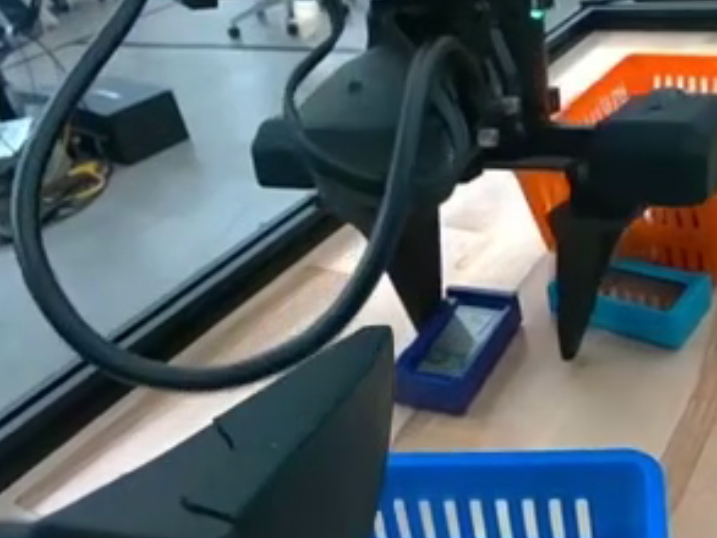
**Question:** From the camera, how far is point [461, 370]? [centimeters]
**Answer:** 31.1 cm

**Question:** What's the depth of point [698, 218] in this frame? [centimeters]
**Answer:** 31.2 cm

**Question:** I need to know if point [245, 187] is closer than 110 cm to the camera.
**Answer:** no

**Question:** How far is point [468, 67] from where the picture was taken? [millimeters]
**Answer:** 244 mm

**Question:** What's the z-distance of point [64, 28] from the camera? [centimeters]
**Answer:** 507.4 cm

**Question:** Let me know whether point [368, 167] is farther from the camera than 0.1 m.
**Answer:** yes

